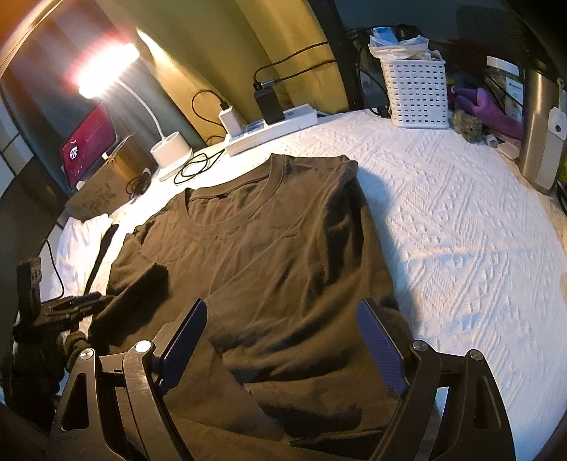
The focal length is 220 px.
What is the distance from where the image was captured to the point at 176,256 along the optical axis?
0.269 metres

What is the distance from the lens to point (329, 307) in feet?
0.521

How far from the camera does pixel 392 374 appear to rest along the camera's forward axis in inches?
2.52

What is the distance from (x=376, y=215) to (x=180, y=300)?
22.7cm

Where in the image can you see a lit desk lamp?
(106, 67)

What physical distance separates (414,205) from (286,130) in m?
0.277

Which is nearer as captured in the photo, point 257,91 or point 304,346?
point 304,346

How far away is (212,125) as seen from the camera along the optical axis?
0.437m

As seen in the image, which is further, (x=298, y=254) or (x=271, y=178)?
(x=271, y=178)

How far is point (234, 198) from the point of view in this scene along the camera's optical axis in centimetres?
29.6

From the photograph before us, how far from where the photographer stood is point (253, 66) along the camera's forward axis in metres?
0.315

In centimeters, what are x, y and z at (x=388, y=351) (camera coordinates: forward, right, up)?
(7.1, 4.2, -4.3)

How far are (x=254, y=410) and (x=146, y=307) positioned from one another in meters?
0.190

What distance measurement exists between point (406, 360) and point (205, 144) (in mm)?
578

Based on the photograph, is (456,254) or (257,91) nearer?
(456,254)

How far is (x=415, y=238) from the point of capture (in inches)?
6.68

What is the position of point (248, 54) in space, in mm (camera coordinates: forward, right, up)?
(294, -62, 350)

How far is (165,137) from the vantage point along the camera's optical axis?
0.456 metres
